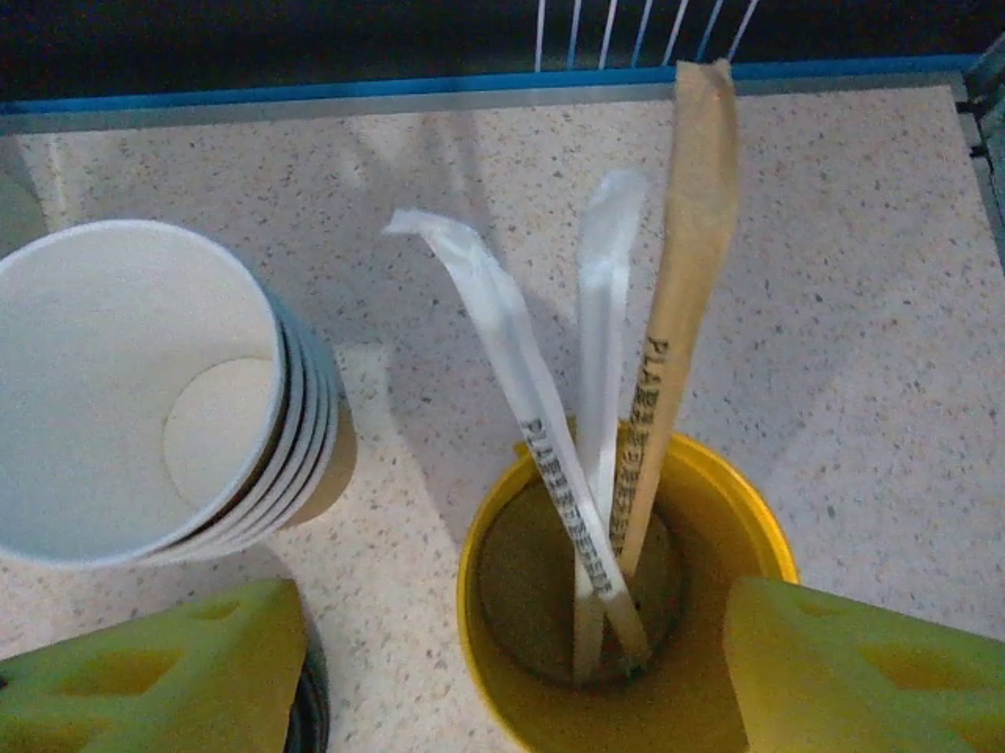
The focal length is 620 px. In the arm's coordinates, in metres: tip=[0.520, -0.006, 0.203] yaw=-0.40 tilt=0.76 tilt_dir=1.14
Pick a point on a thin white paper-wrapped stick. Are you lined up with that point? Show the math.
Thin white paper-wrapped stick: at (490, 294)
Going straight down, the gripper lands at: (503, 585)
Offset right in the picture ≈ -0.004 m
Offset up in the picture ≈ 0.057 m
Picture right, in the arm's axes = (cos(yaw), sin(yaw)) = (cos(-0.40), sin(-0.40)) = (0.921, -0.389)
Picture up, in the arm's axes = (-sin(yaw), cos(yaw)) = (0.389, 0.921)
Move = offset right × picture right + offset up × picture up = -0.004 × (0.921, -0.389) + 0.057 × (0.389, 0.921) = (0.018, 0.054) m
Target = tip + move = (0.520, -0.006) + (0.018, 0.054) = (0.538, 0.048) m
Length of the move = √(0.018² + 0.054²) = 0.057 m
Lined up (within 0.02 m)? 0.057 ≥ 0.02, so no
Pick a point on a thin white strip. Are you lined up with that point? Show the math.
Thin white strip: at (665, 63)
Going straight down, the gripper lands at: (503, 585)
Offset right in the picture ≈ 0.096 m
Offset up in the picture ≈ 0.286 m
Picture right, in the arm's axes = (cos(yaw), sin(yaw)) = (cos(-0.40), sin(-0.40)) = (0.921, -0.389)
Picture up, in the arm's axes = (-sin(yaw), cos(yaw)) = (0.389, 0.921)
Move = offset right × picture right + offset up × picture up = 0.096 × (0.921, -0.389) + 0.286 × (0.389, 0.921) = (0.200, 0.226) m
Target = tip + move = (0.520, -0.006) + (0.200, 0.226) = (0.720, 0.220) m
Length of the move = √(0.200² + 0.226²) = 0.302 m
Lined up (within 0.02 m)? 0.302 ≥ 0.02, so no
